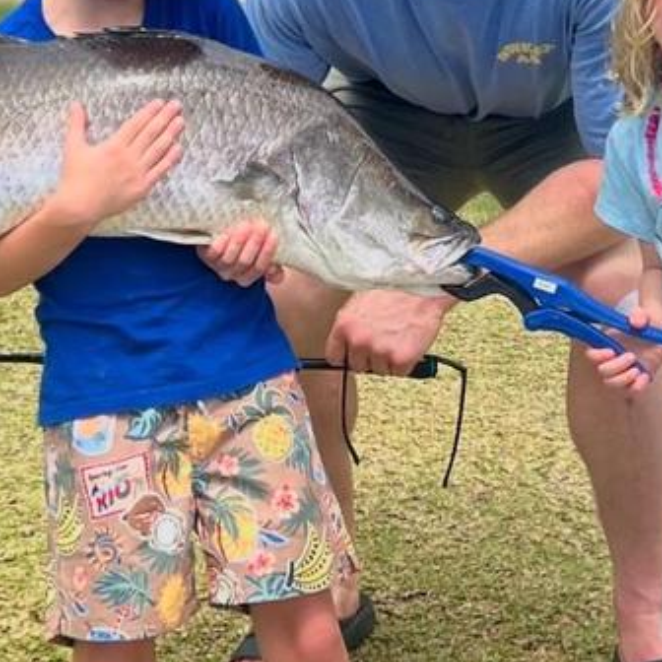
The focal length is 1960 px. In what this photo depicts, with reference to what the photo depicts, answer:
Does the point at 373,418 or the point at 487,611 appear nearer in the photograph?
the point at 487,611

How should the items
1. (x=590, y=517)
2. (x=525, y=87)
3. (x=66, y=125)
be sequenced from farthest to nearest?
(x=590, y=517) → (x=525, y=87) → (x=66, y=125)

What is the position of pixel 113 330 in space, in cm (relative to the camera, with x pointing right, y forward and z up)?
(-27, 243, 0)

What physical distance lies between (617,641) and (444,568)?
447mm

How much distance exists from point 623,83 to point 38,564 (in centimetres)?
163

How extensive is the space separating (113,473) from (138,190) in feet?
1.18

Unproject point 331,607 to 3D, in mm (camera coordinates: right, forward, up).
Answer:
(1, 2502, -354)

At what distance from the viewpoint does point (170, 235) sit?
2374 millimetres

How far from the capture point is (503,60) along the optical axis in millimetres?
3182

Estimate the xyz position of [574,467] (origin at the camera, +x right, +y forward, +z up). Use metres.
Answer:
(0.53, 4.31, -0.30)

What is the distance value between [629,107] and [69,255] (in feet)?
2.52

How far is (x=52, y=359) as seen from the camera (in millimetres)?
2459

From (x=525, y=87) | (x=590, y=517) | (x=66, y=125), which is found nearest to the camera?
(x=66, y=125)

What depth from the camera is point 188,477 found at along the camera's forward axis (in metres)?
2.45

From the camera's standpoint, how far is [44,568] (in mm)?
3675

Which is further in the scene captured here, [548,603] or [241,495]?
[548,603]

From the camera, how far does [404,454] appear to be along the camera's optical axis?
171 inches

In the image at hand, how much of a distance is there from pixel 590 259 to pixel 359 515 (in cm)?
103

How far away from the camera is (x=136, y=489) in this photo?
2.41 meters

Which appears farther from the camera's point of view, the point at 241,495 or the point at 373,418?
the point at 373,418

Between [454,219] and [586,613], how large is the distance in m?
1.33

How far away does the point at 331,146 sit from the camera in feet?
7.93

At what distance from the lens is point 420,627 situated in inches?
140
